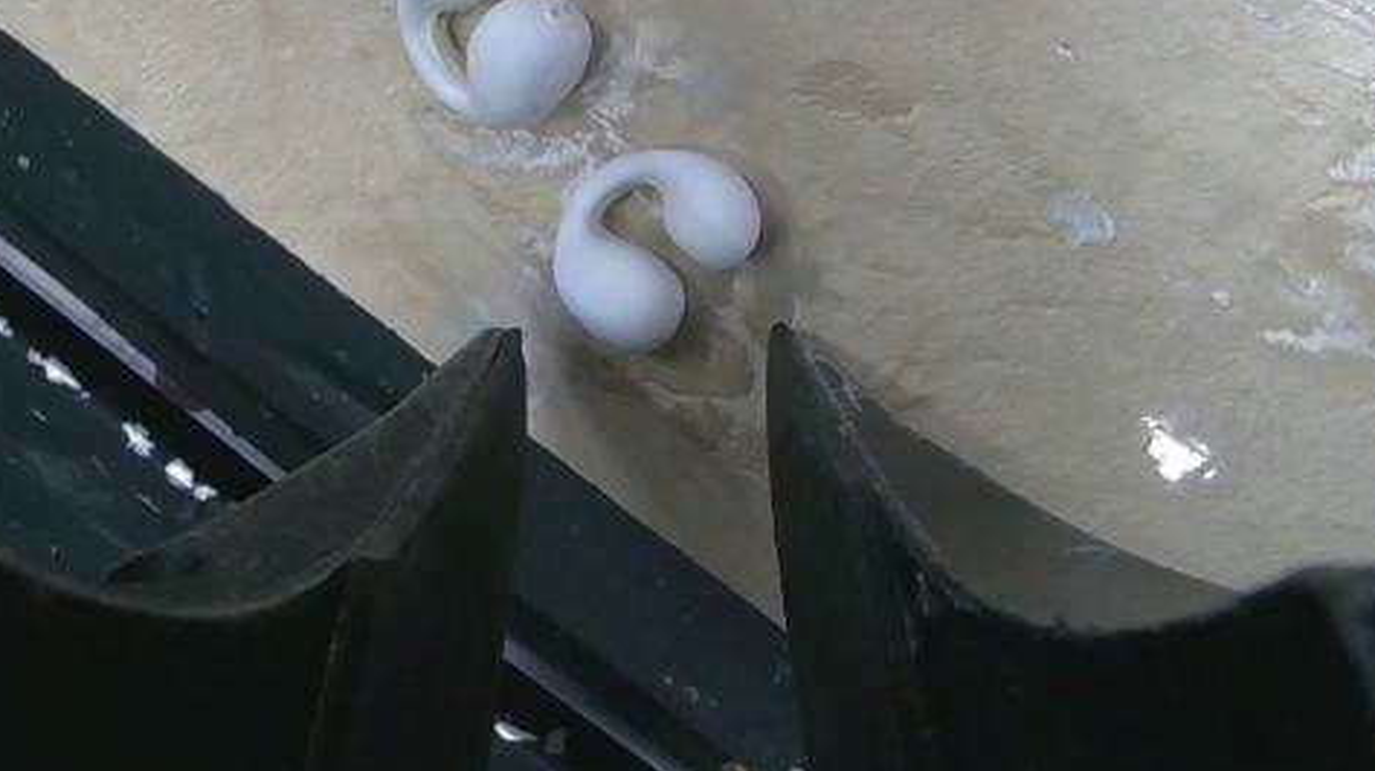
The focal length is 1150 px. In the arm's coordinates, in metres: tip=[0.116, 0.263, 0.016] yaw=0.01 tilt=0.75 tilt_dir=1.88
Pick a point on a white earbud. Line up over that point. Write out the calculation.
White earbud: pixel (619, 288)
Going straight down, the gripper lands at: (645, 351)
Error right in the image ≈ -0.003 m
Error up in the image ≈ 0.008 m
Image right, in the arm's axes = (cos(yaw), sin(yaw)) = (cos(0.01), sin(0.01)) = (1.000, 0.010)
Image up, in the arm's axes = (-sin(yaw), cos(yaw)) = (-0.010, 1.000)
Move = error right · image right + error up · image up = -0.003 · (1.000, 0.010) + 0.008 · (-0.010, 1.000) = (-0.003, 0.008) m
Goal = tip + move = (0.116, 0.263) + (-0.003, 0.008) = (0.113, 0.271) m
Distance to move = √((-0.003)² + 0.008²) = 0.009 m
Lined up already (within 0.02 m)? 0.009 < 0.02, so yes
